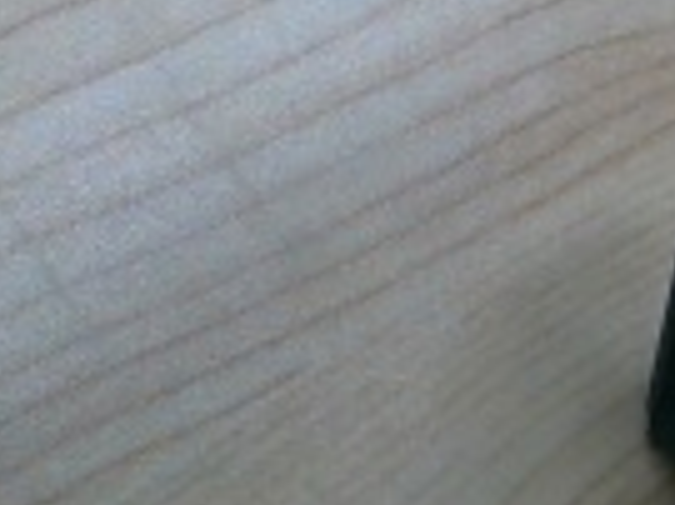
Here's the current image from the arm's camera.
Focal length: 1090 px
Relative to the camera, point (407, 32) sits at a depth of 0.123 metres.
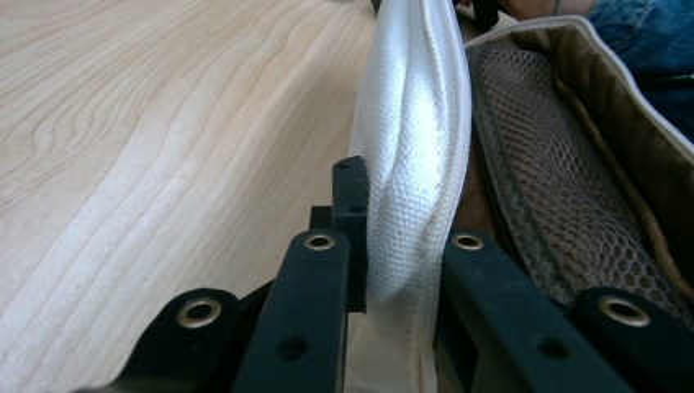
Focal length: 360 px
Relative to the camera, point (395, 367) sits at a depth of 0.091 metres.
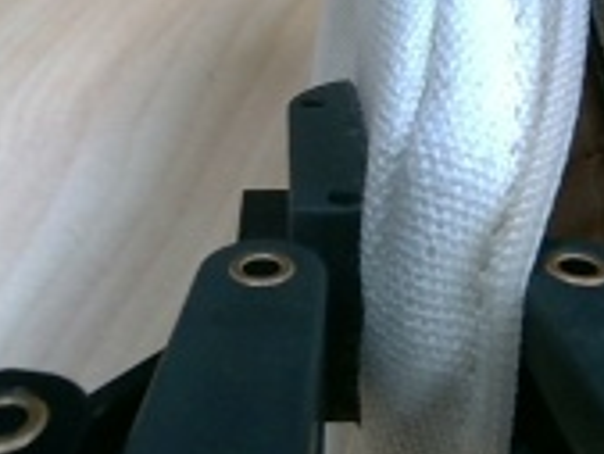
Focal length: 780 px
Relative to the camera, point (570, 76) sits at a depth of 0.084 metres.
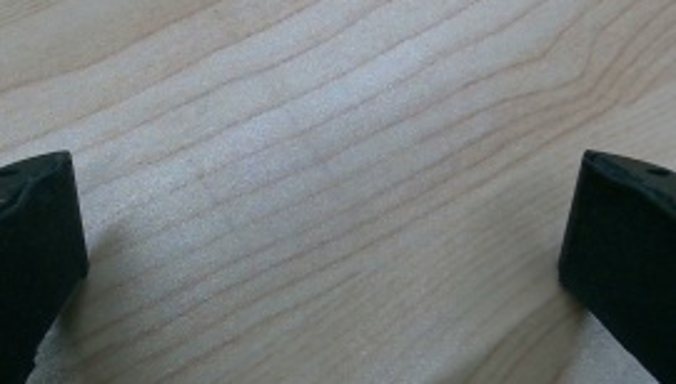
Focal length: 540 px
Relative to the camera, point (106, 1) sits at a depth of 0.119 metres.
